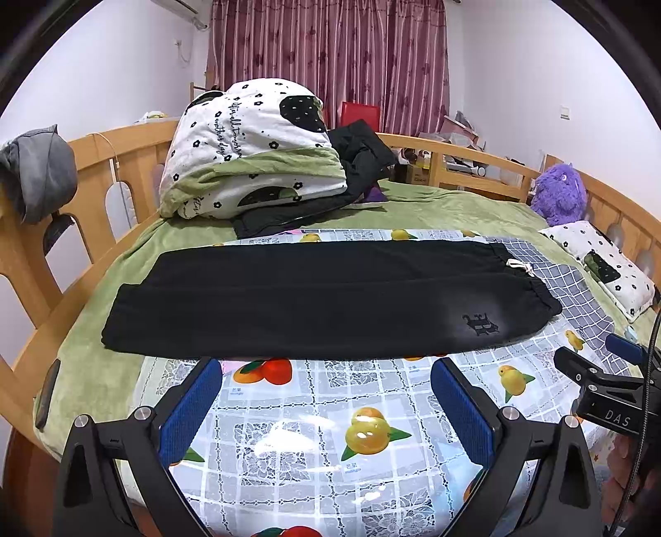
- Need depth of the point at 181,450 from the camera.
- 6.5 cm
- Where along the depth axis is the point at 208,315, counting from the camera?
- 39.7 cm
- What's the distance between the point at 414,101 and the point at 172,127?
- 225.7 cm
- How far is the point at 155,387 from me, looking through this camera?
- 28.4 cm
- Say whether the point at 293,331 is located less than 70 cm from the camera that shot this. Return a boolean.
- true
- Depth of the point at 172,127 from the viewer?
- 71.9 cm
